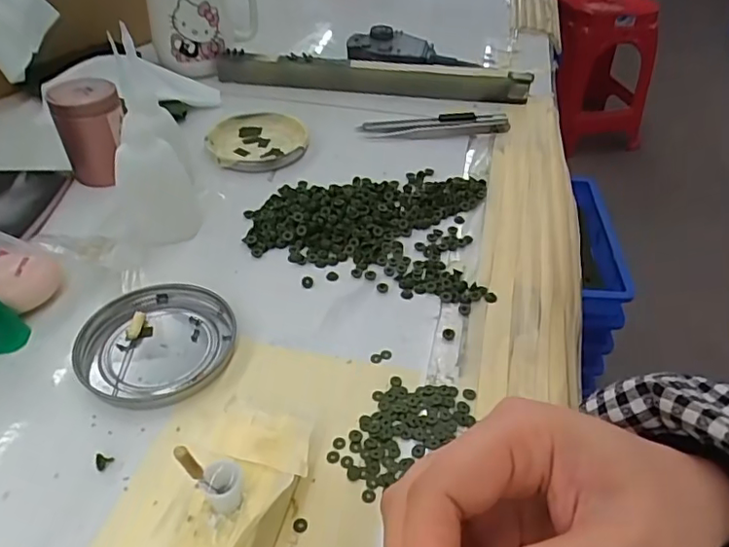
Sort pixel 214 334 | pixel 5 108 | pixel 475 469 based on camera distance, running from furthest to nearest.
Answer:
pixel 5 108 → pixel 214 334 → pixel 475 469

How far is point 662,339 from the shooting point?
175.0 centimetres

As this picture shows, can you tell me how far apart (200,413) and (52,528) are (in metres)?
0.073

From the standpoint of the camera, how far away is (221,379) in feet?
0.969

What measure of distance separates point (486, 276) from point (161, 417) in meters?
0.196

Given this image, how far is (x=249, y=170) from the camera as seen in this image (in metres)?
0.446

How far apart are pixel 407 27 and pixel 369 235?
36.23 inches

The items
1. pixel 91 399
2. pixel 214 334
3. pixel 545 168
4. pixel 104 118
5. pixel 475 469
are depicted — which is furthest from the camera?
pixel 545 168

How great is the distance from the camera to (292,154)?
1.482ft

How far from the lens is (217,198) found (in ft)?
1.322

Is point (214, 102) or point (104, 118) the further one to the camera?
point (214, 102)

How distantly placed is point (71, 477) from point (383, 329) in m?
0.164

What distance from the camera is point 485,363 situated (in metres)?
0.303

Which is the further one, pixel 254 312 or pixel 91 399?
pixel 254 312

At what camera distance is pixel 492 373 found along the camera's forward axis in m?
0.298

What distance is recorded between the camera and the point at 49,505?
0.814 ft

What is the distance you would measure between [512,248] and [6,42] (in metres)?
0.452

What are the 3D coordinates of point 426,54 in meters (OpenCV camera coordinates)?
(0.063, -0.223, 0.576)

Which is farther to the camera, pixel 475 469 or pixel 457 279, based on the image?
pixel 457 279

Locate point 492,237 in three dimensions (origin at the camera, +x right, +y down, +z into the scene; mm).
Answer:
(85, -24, 374)

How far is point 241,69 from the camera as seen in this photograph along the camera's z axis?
0.553m

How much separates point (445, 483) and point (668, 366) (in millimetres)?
1873

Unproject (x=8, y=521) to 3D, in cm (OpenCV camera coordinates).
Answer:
(-14.7, 10.3, 24.3)
